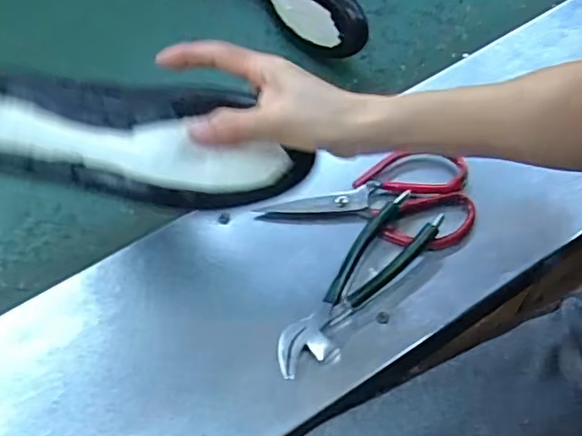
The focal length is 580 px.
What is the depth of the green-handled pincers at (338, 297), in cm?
51.4
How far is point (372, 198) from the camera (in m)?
0.543
